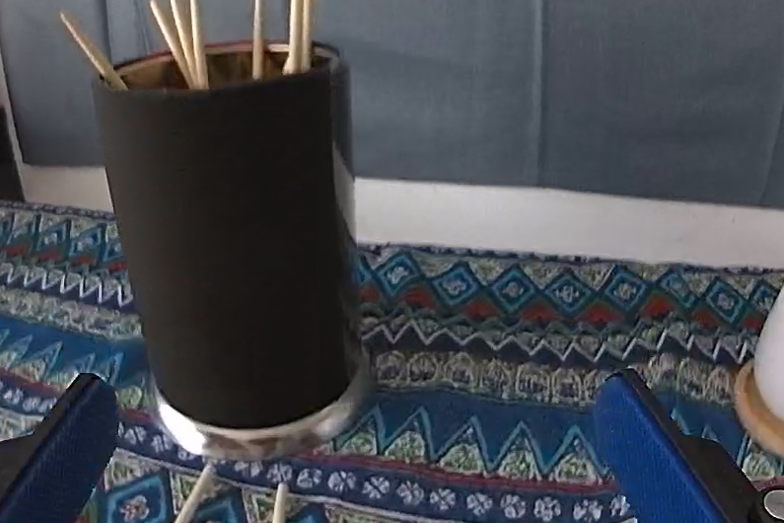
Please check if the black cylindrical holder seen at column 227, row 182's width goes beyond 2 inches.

Yes

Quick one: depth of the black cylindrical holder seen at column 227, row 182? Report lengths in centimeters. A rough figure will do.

21 centimeters

